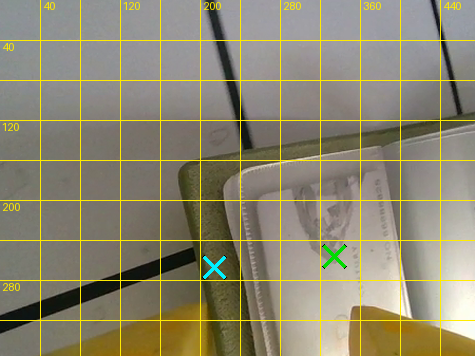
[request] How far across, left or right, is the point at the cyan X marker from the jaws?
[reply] left 15 mm
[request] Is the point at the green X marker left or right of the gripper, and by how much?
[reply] right 16 mm
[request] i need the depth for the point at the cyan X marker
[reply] roughly 99 mm
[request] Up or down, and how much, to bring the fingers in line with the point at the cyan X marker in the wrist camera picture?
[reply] up 8 mm
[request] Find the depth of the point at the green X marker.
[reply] roughly 119 mm
